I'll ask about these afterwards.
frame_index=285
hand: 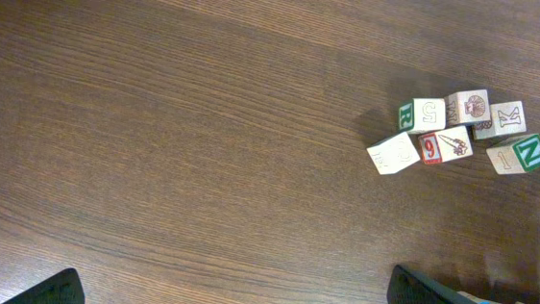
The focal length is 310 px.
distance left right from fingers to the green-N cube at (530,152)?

right: 28.0 cm

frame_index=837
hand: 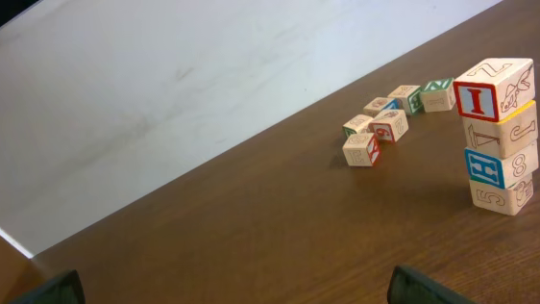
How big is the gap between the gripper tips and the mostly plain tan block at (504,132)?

22.6 cm

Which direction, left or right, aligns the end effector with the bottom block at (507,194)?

right

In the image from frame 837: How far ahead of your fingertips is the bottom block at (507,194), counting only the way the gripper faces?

13.9 cm

